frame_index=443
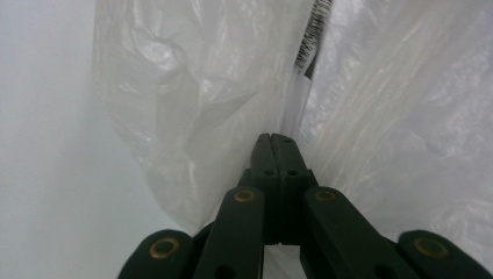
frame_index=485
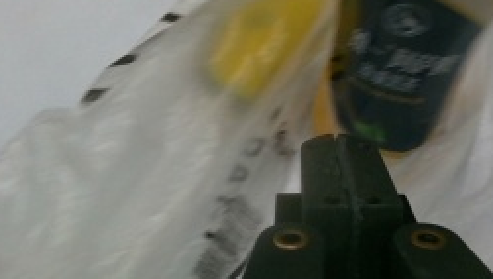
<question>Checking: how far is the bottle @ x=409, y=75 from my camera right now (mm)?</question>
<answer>Approximately 130 mm.</answer>
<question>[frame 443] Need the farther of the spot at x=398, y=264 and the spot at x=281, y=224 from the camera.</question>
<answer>The spot at x=281, y=224, by depth.</answer>
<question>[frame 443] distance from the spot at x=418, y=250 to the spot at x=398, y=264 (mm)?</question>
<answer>About 10 mm apart.</answer>
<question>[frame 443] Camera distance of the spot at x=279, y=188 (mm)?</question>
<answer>Roughly 79 mm.</answer>
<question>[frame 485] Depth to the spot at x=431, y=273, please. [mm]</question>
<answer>That's 59 mm.</answer>
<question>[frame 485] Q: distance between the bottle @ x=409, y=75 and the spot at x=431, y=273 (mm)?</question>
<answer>Best guess: 85 mm.</answer>
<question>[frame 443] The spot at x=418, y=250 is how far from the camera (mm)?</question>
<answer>That's 55 mm.</answer>
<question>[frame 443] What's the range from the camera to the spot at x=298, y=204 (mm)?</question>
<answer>About 78 mm from the camera.</answer>
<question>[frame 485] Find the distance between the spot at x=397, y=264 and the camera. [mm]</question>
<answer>That's 66 mm.</answer>
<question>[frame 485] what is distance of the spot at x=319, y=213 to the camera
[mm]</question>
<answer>That's 79 mm.</answer>
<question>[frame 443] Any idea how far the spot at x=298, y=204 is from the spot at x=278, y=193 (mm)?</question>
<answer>I get 7 mm.</answer>
